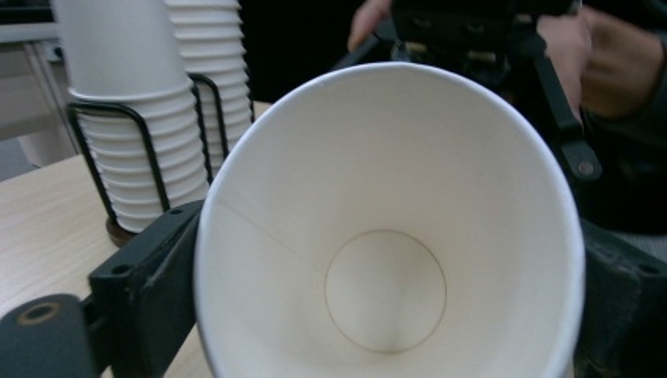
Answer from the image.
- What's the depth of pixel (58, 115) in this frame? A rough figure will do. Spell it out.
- One hundred thirty-eight centimetres
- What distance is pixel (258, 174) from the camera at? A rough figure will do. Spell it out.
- Nine centimetres
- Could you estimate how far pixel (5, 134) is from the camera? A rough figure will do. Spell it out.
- One hundred thirty-one centimetres
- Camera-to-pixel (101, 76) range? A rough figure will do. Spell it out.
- Twenty-three centimetres
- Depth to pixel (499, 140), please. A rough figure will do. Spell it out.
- Eight centimetres
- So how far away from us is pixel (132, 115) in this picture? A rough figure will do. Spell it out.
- Twenty-four centimetres
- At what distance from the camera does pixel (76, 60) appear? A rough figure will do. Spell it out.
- Twenty-three centimetres
